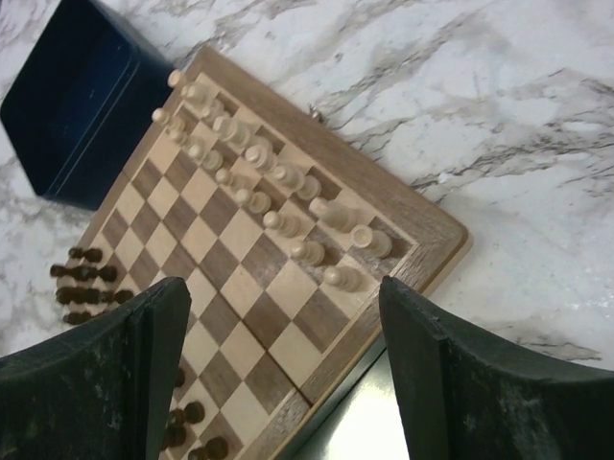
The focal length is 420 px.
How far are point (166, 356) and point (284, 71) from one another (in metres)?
0.291

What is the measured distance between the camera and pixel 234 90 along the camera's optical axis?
13.59 inches

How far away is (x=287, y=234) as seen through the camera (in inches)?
11.35

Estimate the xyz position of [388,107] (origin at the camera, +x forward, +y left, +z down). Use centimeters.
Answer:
(30.2, -5.8, -8.8)

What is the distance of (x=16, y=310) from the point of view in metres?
0.496

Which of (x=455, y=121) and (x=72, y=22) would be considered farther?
(x=72, y=22)

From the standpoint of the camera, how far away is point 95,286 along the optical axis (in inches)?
15.30

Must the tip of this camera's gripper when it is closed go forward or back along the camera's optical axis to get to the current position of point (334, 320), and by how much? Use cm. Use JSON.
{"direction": "forward", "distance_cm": 11.5}

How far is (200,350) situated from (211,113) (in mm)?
176

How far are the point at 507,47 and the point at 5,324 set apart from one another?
0.604 meters

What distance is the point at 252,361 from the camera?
0.288 meters

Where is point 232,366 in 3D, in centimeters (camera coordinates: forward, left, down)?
(29.6, 5.3, 9.8)

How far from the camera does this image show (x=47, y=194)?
0.398 meters

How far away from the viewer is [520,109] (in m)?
0.258

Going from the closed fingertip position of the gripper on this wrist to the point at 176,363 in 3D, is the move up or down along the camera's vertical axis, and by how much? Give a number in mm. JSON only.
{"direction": "down", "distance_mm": 23}

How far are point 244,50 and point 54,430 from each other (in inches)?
14.71

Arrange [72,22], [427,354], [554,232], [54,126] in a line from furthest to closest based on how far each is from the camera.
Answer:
[54,126] > [72,22] > [554,232] > [427,354]

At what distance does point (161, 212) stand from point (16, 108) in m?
0.292

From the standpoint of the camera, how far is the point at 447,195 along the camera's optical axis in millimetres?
270

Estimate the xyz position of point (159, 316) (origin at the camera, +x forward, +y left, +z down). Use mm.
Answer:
(117, 42, 25)

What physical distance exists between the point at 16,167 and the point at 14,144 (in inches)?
5.04

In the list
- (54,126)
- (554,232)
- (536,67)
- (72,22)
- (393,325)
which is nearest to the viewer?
(393,325)

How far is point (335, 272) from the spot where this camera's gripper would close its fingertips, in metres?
0.098

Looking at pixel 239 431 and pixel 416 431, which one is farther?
pixel 239 431

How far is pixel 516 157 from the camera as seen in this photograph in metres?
0.254

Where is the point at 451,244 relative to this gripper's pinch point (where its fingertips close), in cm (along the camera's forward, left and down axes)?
(9.0, -9.1, -1.1)

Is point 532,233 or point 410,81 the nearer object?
point 532,233
